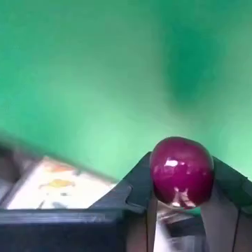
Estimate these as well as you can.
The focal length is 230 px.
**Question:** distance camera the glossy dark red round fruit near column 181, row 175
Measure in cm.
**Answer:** 7.6 cm

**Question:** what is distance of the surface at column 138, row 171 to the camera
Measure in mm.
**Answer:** 82 mm

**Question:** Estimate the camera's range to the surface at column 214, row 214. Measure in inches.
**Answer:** 2.9 in

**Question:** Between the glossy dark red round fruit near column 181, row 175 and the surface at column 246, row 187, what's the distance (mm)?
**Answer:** 21 mm

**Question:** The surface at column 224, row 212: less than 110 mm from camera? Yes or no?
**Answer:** yes

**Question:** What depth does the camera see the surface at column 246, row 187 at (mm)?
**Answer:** 65 mm

